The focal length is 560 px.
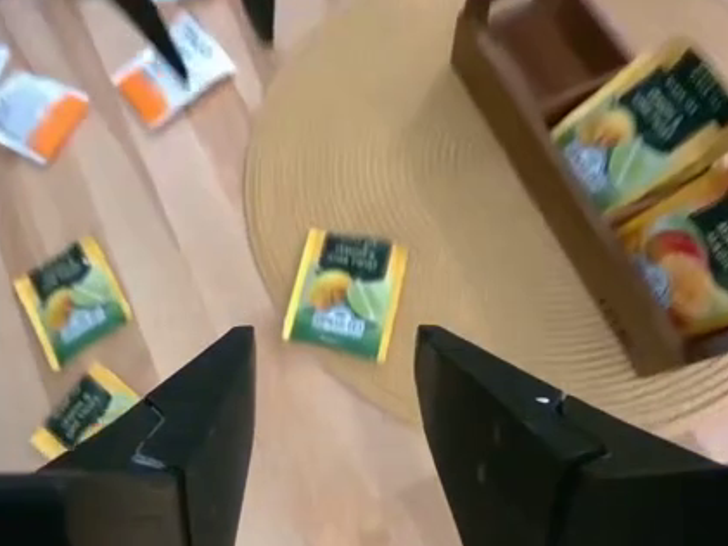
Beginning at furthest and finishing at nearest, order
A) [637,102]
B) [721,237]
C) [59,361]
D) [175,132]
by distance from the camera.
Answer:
[175,132] → [59,361] → [637,102] → [721,237]

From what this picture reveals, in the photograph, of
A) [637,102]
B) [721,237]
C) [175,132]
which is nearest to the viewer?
[721,237]

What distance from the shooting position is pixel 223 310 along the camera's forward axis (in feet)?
1.192

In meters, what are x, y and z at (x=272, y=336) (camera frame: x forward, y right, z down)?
(0.357, -0.059, 0.040)

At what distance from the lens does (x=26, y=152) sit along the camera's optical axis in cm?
40.0

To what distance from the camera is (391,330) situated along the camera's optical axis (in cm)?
35.3

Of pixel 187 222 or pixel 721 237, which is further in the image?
pixel 187 222

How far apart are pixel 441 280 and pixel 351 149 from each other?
0.365 feet

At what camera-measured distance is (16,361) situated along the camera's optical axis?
1.174 ft

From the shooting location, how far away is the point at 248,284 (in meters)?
0.368

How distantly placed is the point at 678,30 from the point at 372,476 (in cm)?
36.0

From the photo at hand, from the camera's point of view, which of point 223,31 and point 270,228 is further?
point 223,31

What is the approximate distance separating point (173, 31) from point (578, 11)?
11.49 inches

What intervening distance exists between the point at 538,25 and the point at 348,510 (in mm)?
329

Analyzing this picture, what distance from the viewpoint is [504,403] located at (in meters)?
0.080

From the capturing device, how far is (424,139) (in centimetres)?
39.2

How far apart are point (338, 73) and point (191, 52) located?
0.117 m

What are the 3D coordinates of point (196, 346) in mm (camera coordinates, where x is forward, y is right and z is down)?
(357, -109, 48)

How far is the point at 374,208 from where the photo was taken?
1.243ft

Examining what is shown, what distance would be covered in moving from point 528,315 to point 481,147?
0.116 metres

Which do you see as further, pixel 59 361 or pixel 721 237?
pixel 59 361

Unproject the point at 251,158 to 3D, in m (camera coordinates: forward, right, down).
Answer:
(0.395, -0.081, -0.082)

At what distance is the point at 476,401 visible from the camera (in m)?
0.088
